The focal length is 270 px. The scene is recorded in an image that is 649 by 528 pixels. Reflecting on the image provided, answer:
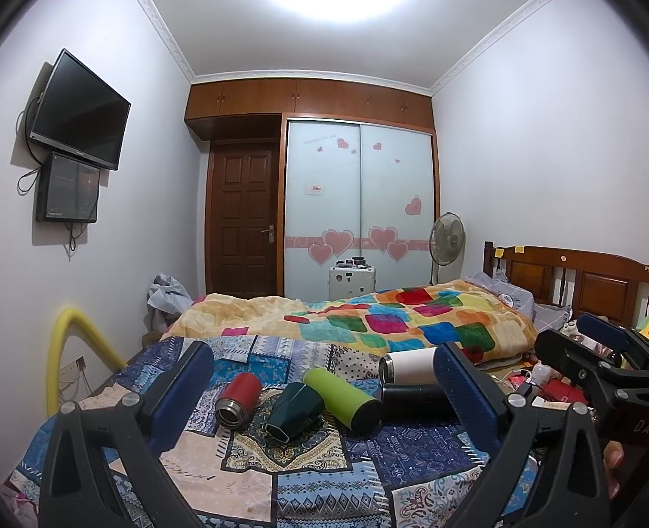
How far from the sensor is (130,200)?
1395mm

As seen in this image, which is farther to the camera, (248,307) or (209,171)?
(209,171)

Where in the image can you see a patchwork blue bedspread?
[280,498]

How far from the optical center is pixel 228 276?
2.906 meters

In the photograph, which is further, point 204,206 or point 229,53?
point 204,206

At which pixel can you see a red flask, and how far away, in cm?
[238, 399], 37.4 cm

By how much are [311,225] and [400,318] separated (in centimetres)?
150.0

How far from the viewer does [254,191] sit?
285.2 centimetres

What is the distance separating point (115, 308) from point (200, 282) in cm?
164.2

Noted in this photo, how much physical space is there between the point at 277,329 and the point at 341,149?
2025 mm

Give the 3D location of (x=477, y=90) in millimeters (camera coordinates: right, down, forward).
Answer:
(1268, -1444, 1568)

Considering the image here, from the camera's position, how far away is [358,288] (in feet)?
6.722

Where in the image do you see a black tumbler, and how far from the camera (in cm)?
[414,401], 37.4 cm

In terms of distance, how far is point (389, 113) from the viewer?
232.8 centimetres

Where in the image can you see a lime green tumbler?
[343, 399]

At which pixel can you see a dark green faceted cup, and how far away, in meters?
(293,410), 0.350 meters

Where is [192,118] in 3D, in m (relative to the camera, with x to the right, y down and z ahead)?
(-1.316, -1.453, 2.112)

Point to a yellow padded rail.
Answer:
(53,356)

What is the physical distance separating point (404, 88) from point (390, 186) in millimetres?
1169

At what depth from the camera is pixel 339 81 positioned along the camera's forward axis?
2236mm

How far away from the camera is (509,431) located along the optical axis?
50 mm

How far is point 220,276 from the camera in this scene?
2895mm

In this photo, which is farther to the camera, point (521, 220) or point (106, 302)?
point (521, 220)
